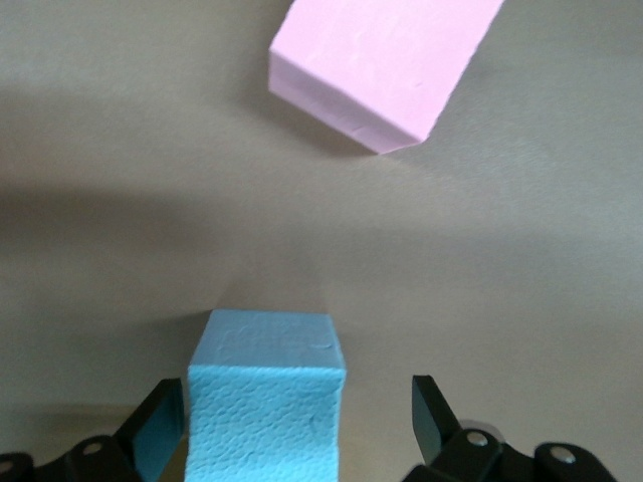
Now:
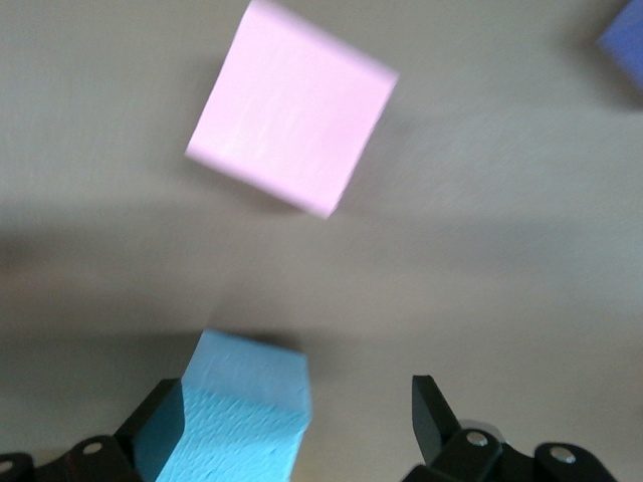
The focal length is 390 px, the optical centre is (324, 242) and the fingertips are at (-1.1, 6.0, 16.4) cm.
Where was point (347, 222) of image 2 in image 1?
[410, 172]
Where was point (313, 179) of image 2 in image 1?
[413, 94]
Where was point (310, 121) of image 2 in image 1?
[416, 24]
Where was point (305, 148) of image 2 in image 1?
[408, 56]
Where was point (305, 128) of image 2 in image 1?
[410, 32]
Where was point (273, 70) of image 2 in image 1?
out of view
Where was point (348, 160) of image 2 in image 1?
[453, 74]
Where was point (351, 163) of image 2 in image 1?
[456, 78]
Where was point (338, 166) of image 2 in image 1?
[441, 80]
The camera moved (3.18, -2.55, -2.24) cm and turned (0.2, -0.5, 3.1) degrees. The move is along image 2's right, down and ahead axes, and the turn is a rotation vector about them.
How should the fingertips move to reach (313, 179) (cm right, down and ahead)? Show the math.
Match in image 1: (413, 94)
Lens distortion: small
Without the rotation = (413, 94) rotated by (-0.2, 0.5, -3.1) degrees = (408, 91)
Disparity in x = 408 - 313 = 95 px
Pixels from centre = 408 - 324 = 84 px
Depth = (focal length × move right - pixels from centre × move ahead) / disparity = (390 × 3.18 - 84 × (-2.24)) / 95 = (1240.2 - (-188.16)) / 95 = 1428.36 / 95 = 15.0 cm
Right of the camera = (x - centre x) × depth / focal length = (313 - 324) × 15.0 / 390 = -0.4 cm
Down from the camera = (y - centre y) × depth / focal length = (179 - 242) × 15.0 / 390 = -2.4 cm
From the fingertips = (right, down, depth) - fingertips = (-0.4, -2.4, 15.0) - (-1.1, 6.0, 16.4) = (0.7, -8.4, -1.4) cm
Between the fingers? no
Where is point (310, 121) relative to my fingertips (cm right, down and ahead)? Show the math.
Match in image 1: (416, 24)
Lens distortion: small
Without the rotation = (416, 24) rotated by (-0.2, 0.5, -3.1) degrees = (408, 21)
Disparity in y = 21 - 121 = -100 px
Pixels from centre = 21 - 242 = -221 px
Depth = (focal length × move down - pixels from centre × move ahead) / disparity = (390 × (-2.55) - (-221) × (-2.24)) / (-100) = (-994.5 - 495.04) / (-100) = -1489.54 / (-100) = 14.9 cm
Right of the camera = (x - centre x) × depth / focal length = (310 - 324) × 14.9 / 390 = -0.5 cm
Down from the camera = (y - centre y) × depth / focal length = (121 - 242) × 14.9 / 390 = -4.6 cm
From the fingertips = (right, down, depth) - fingertips = (-0.5, -4.6, 14.9) - (-1.1, 6.0, 16.4) = (0.6, -10.6, -1.5) cm
Between the fingers? no
